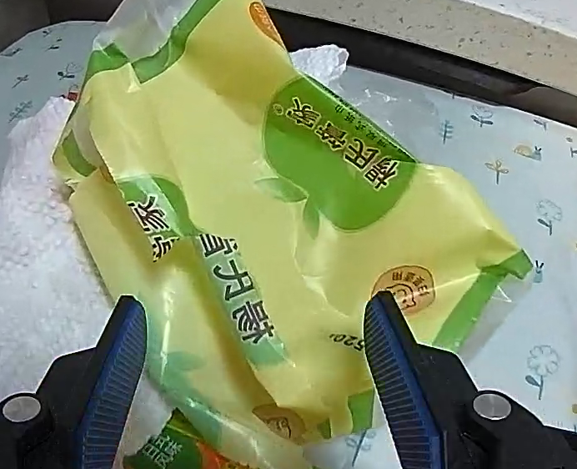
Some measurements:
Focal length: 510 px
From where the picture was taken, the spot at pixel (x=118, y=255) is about 6.0in away.
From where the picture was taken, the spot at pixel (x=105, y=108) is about 5.5in away.
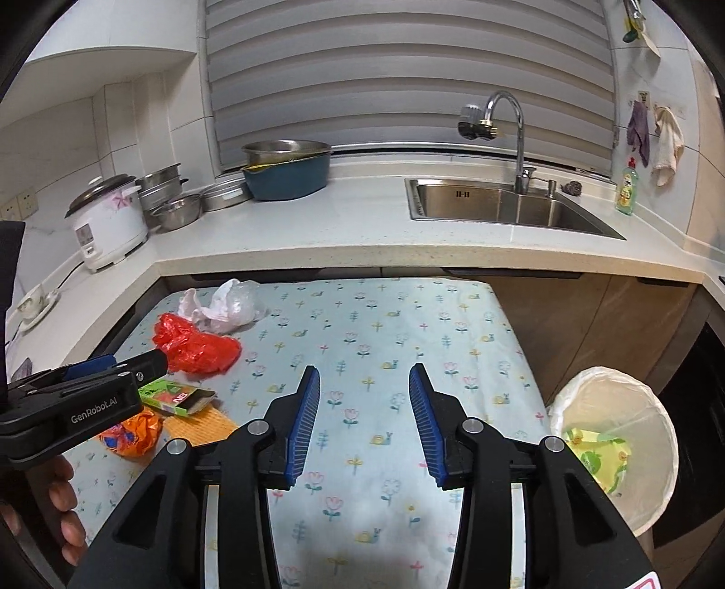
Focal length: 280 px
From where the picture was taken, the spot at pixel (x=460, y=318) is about 15.1in away.
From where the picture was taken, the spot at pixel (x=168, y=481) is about 2.0in away.
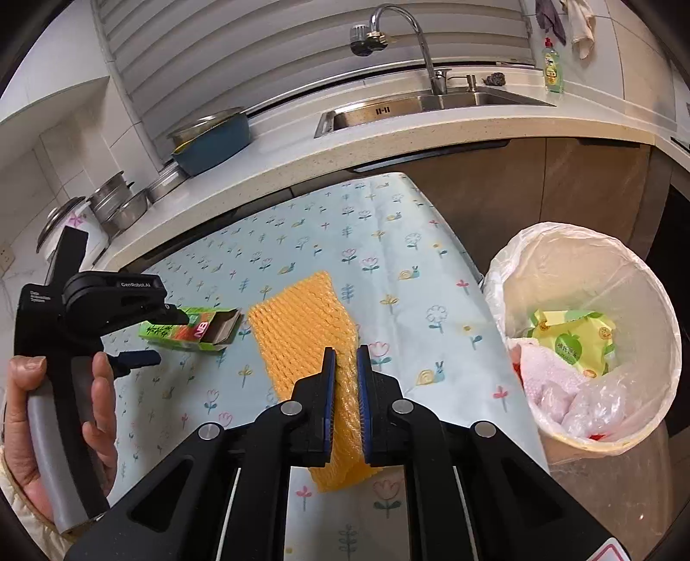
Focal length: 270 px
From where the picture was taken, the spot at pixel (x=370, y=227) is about 11.8in away.
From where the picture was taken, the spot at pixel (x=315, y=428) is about 2.8in away.
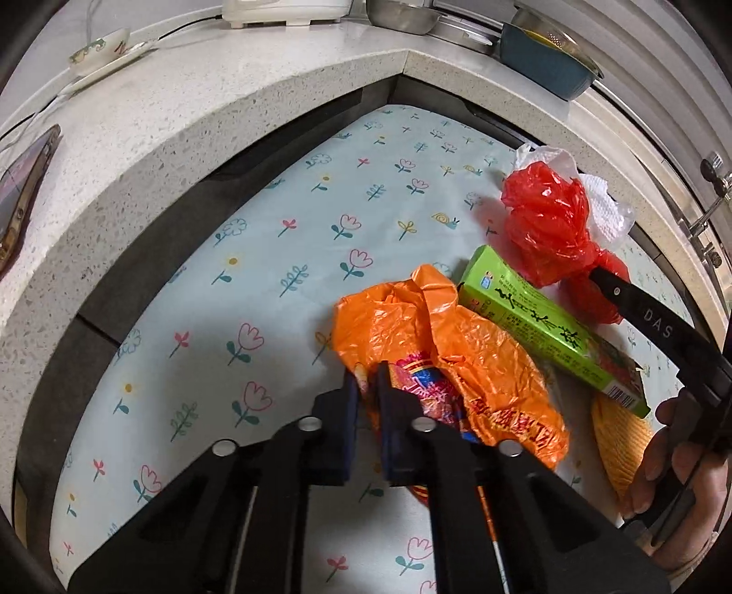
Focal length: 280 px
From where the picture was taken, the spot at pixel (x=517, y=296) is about 5.7in away.
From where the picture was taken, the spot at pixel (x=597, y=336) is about 5.4in away.
